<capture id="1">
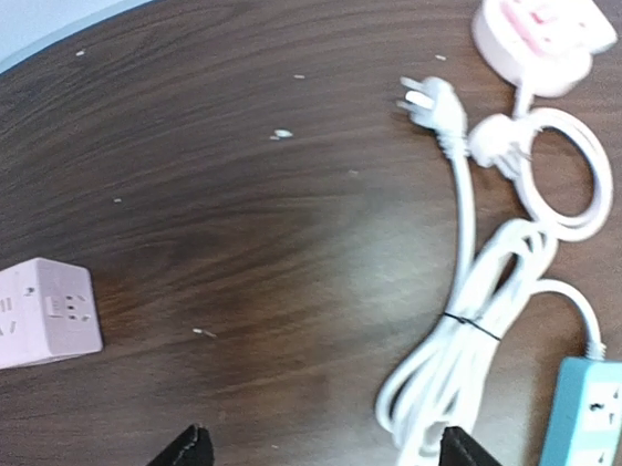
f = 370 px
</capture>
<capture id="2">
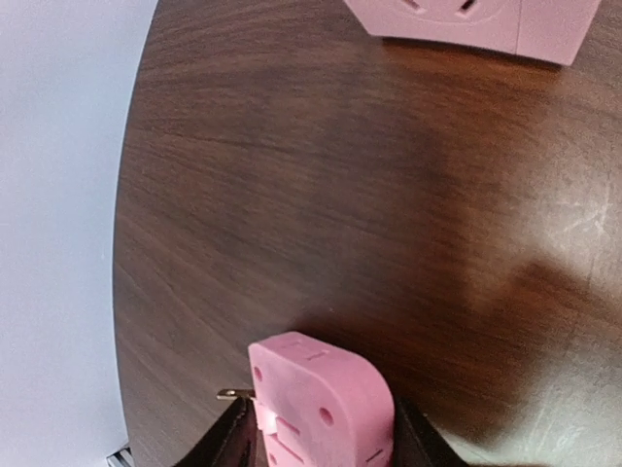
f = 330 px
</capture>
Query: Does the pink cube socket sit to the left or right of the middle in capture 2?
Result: Right
